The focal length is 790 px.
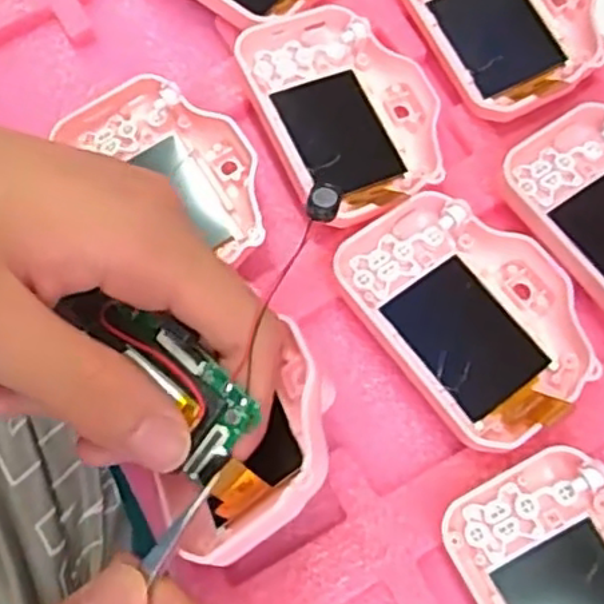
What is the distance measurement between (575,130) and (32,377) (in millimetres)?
200

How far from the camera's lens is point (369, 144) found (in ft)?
0.95

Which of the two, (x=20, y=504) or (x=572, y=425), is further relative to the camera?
(x=20, y=504)

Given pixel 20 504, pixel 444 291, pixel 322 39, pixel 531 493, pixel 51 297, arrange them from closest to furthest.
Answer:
pixel 51 297 < pixel 531 493 < pixel 444 291 < pixel 322 39 < pixel 20 504

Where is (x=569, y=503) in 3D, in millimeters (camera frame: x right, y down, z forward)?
(80, 60, 239)

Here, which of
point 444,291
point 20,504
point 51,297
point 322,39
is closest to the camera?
point 51,297

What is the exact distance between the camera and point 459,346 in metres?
0.26

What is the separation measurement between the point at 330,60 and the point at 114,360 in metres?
0.15

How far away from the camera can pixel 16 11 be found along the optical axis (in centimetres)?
32.8

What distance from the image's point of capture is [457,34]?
0.30m

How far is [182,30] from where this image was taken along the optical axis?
0.32m

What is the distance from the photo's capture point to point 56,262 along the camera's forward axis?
0.20 m

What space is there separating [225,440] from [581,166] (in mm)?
159

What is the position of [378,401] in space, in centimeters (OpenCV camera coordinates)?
(2.6, 3.4, 27.0)

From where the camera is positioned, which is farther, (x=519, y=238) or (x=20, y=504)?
(x=20, y=504)

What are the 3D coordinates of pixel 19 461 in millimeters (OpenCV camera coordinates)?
(-163, 92, 457)

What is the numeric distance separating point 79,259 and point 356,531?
122 millimetres

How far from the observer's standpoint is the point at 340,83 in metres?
0.30

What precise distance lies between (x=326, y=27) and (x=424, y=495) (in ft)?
0.58

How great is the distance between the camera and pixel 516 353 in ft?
0.85

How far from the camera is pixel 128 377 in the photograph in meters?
0.20

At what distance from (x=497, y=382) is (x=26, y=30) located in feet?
0.79

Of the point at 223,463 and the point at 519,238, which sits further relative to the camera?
the point at 519,238
